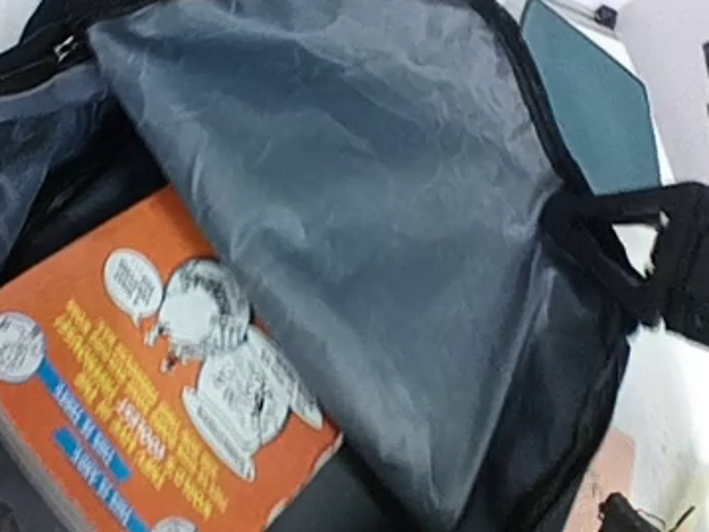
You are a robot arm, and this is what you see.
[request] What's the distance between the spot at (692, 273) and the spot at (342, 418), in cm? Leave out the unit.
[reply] 16.2
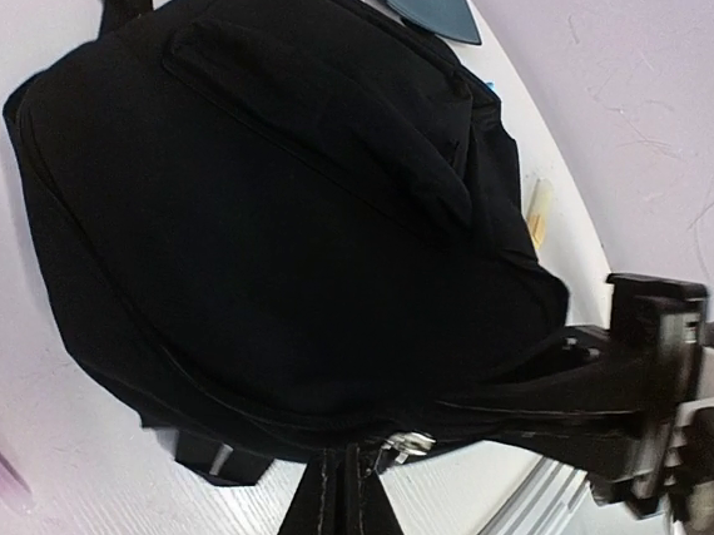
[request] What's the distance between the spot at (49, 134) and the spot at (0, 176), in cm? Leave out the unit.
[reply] 6.6
